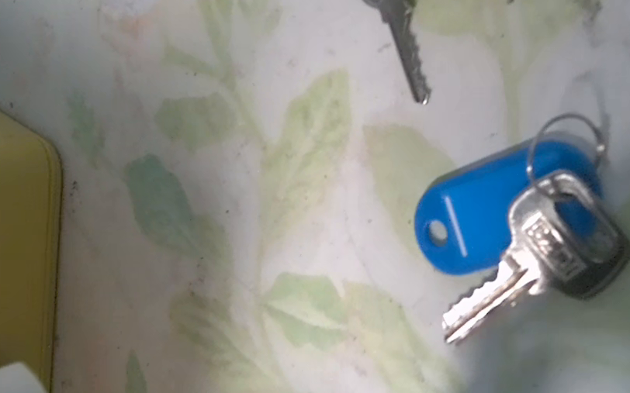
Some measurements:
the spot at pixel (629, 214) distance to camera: 9.7cm
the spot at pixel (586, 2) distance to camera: 9.8cm
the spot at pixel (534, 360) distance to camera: 11.6cm
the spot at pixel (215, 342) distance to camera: 20.2cm
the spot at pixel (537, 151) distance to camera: 10.6cm
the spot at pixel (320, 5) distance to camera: 15.0cm
